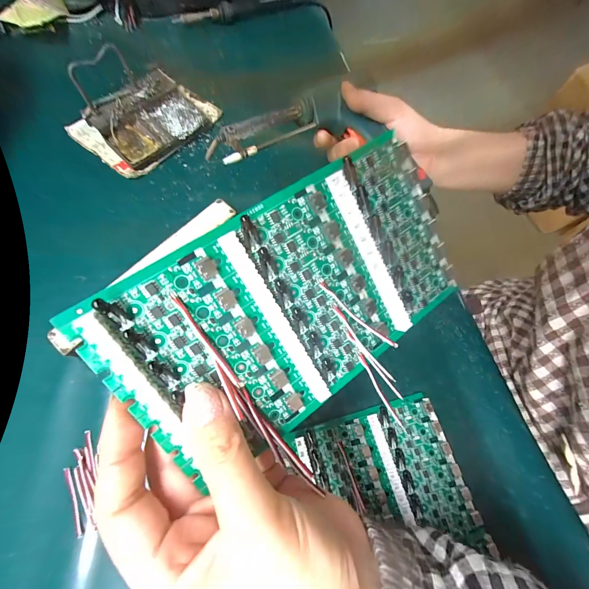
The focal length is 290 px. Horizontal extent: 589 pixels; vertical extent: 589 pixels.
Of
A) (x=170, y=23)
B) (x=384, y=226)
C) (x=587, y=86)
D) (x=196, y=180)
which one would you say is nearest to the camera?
(x=384, y=226)

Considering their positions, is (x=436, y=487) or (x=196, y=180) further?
(x=196, y=180)

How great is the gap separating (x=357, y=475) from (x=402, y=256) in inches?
6.89

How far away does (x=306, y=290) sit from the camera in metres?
0.150

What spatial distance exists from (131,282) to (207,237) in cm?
3.6

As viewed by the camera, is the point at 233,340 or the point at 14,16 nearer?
the point at 233,340

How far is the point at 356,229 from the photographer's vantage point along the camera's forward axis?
156 millimetres

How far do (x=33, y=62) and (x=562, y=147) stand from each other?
0.646 metres

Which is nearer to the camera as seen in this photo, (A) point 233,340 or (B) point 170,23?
(A) point 233,340

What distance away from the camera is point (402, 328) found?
0.172m

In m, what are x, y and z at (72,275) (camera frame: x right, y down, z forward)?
(-0.218, -0.018, 0.286)

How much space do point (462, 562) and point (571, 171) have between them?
1.179 feet

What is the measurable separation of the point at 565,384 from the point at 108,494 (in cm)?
30.3

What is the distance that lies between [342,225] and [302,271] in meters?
0.034

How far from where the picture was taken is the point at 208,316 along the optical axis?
0.434 ft

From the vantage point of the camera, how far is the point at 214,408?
0.412 feet

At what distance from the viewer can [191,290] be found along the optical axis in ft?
0.422

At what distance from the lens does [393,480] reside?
0.226 m

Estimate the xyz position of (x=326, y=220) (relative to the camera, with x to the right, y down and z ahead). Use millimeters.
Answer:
(17, -38, 151)

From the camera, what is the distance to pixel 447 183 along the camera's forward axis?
320 mm

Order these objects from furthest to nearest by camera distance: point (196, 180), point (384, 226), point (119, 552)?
point (196, 180), point (384, 226), point (119, 552)

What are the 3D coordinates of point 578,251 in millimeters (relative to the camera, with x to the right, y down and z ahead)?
(197, -30, 203)

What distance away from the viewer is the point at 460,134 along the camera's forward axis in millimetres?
303
